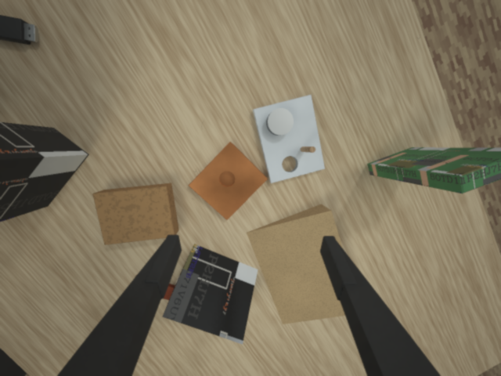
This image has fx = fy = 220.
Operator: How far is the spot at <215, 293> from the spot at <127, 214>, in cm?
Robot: 13 cm
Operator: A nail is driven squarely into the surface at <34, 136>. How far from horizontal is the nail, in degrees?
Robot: 0°
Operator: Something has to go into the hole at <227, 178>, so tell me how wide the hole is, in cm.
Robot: 2 cm
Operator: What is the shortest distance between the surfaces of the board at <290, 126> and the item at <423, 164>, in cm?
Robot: 5 cm
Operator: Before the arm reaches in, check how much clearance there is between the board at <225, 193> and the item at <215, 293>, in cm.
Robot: 4 cm
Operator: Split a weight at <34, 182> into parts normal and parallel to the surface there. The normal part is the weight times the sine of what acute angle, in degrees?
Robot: 0°
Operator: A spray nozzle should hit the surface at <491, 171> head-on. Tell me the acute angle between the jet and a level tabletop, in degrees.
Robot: 90°
